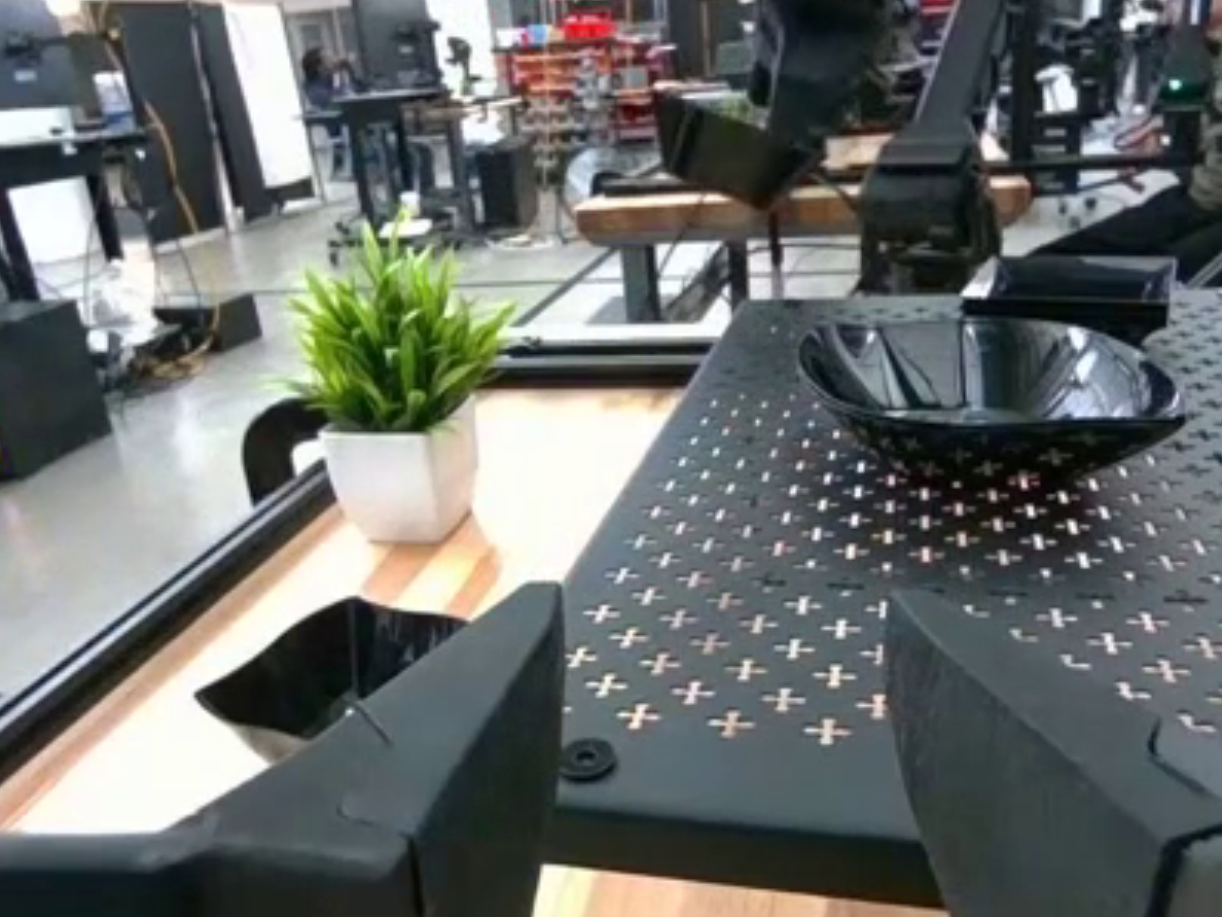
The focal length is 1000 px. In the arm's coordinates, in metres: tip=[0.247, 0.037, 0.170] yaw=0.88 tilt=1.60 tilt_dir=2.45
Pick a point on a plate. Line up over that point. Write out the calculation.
Plate: pixel (989, 381)
Where the gripper would land: below the picture
Error right in the picture ≈ 0.097 m
Error up in the picture ≈ 0.223 m
Picture right, in the arm's axes = (cos(yaw), sin(yaw)) = (cos(0.88), sin(0.88)) = (0.637, 0.771)
Picture up, in the arm's axes = (-sin(yaw), cos(yaw)) = (-0.771, 0.637)
Move = error right × picture right + error up × picture up = 0.097 × (0.637, 0.771) + 0.223 × (-0.771, 0.637) = (-0.110, 0.217) m
Target = tip + move = (0.247, 0.037) + (-0.110, 0.217) = (0.137, 0.254) m
Length of the move = √((-0.110)² + 0.217²) = 0.243 m
Lined up to begin with (within 0.02 m)? 0.243 ≥ 0.02, so no
